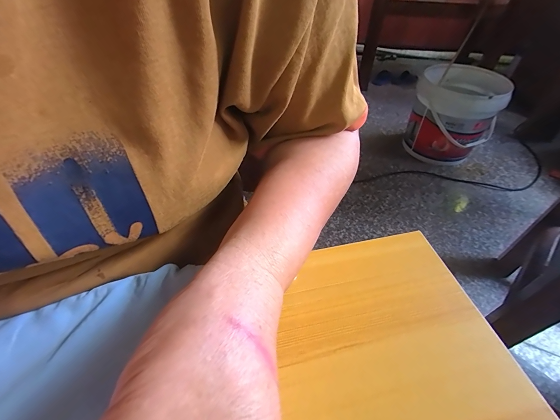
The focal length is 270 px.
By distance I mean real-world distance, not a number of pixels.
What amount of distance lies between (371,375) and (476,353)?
64 millimetres

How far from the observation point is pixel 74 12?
0.356 feet

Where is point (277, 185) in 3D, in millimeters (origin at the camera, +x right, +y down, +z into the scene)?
(-1, -16, 181)

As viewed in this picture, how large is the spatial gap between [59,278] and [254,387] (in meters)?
0.164

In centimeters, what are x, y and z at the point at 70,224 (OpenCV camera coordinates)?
(-10.3, 0.7, 13.6)

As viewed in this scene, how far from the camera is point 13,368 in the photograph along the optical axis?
154 mm

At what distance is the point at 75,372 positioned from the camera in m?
0.150

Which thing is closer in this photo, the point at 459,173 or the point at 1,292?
the point at 1,292

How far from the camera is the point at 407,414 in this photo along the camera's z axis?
14.0 centimetres

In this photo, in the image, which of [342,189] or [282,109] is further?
[342,189]

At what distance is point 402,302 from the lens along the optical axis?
0.180m

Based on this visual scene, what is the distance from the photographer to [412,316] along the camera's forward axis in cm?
17.4

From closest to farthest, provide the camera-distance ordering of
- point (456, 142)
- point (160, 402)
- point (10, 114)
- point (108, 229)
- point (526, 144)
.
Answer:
point (160, 402)
point (10, 114)
point (108, 229)
point (456, 142)
point (526, 144)

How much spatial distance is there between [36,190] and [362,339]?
0.186 m

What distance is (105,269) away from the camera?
189 mm

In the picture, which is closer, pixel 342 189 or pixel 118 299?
pixel 118 299

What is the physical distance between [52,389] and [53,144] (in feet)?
0.416

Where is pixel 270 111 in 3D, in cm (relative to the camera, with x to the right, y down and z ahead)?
(-0.6, -6.7, 18.6)

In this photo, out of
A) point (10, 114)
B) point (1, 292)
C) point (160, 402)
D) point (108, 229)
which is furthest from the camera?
point (1, 292)

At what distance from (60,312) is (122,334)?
0.156ft

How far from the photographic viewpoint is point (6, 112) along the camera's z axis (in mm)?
103

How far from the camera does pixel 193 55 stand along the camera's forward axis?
13.1cm

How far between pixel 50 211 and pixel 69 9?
8.6 centimetres
